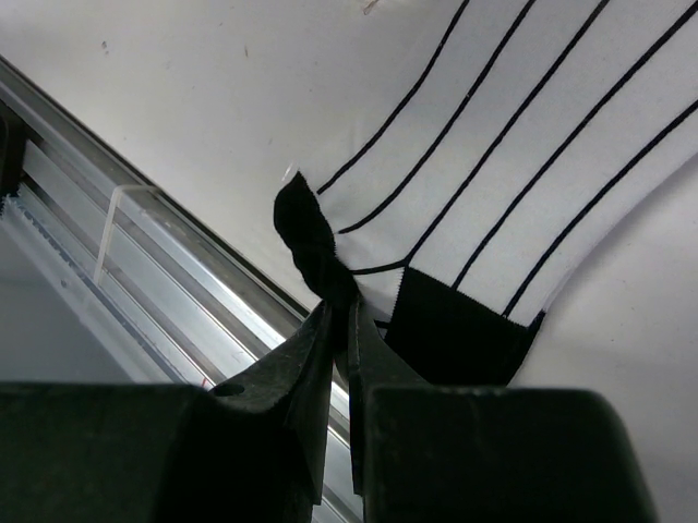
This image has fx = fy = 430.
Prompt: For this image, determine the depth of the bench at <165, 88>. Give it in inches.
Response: ~8.0 in.

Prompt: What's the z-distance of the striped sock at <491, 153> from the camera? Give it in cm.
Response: ~13.0 cm.

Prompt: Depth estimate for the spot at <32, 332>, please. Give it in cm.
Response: ~29.5 cm.

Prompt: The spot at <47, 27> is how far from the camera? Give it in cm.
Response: ~25.2 cm.

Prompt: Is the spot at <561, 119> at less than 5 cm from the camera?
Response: No.

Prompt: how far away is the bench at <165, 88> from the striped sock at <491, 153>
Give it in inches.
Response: ~6.3 in.

